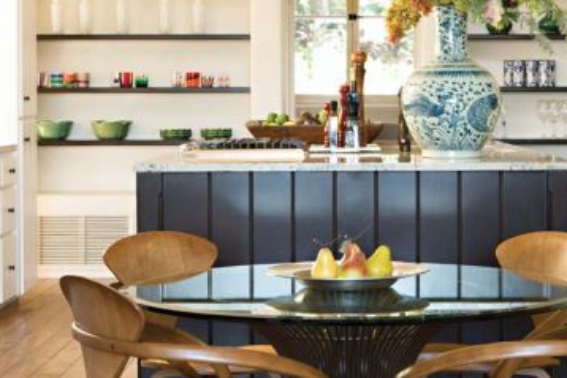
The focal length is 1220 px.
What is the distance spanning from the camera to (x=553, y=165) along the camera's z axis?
13.6 feet

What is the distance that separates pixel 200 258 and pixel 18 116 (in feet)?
12.5

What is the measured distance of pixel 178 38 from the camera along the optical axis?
8253mm

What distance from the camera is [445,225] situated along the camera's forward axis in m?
4.23

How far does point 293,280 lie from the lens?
3062mm

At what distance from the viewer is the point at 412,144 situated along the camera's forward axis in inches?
201

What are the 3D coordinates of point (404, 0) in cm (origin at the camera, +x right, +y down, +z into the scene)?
(40, -63, 404)

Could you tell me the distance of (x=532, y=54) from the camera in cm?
834

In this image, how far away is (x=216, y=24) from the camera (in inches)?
333

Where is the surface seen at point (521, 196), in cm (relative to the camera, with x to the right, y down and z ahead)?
(83, 3, 422)

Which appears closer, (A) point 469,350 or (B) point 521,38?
(A) point 469,350

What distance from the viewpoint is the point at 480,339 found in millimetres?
4222

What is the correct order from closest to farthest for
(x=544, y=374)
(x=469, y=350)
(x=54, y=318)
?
(x=469, y=350) < (x=544, y=374) < (x=54, y=318)

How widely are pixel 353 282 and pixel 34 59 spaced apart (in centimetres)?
496

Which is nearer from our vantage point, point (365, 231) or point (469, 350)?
point (469, 350)

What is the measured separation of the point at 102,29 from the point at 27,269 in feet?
6.62

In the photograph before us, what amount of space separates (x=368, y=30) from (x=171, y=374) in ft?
18.0

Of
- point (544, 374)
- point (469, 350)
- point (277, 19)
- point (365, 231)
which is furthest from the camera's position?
point (277, 19)

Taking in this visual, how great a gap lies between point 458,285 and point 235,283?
551 mm

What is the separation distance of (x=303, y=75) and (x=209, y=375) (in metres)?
5.21

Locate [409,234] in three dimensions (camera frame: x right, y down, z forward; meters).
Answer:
(0.44, 0.16, 4.24)

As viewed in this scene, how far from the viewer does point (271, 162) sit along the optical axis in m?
4.29

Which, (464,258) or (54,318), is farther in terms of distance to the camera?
(54,318)
